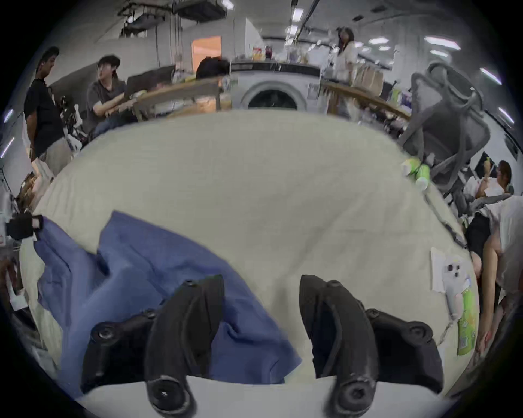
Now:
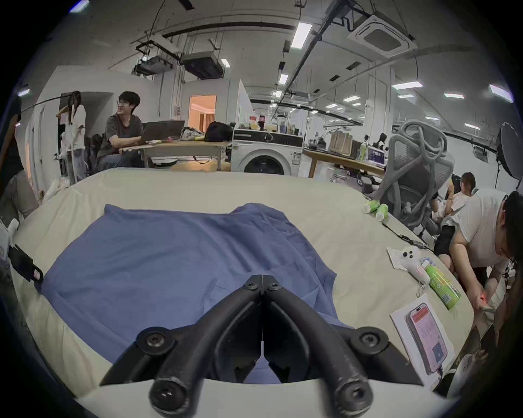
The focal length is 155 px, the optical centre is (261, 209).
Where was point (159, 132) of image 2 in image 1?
[146, 82]
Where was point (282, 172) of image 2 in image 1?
[295, 107]
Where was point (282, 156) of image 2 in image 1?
[295, 89]
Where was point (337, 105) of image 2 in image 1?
[362, 45]
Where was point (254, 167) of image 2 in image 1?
[261, 102]
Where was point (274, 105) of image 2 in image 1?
[290, 42]
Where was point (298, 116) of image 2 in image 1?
[318, 54]
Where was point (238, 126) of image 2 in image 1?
[237, 58]
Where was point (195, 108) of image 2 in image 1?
[200, 52]
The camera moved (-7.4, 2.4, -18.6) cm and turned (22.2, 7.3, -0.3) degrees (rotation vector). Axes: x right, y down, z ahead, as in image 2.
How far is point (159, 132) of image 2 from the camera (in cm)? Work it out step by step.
In image 1: (146, 82)
Lens distortion: too large to triangulate
Depth by eye ≈ 106.0 cm
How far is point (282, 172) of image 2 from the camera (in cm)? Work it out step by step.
In image 1: (295, 107)
Lens distortion: too large to triangulate
Depth by eye ≈ 131.9 cm
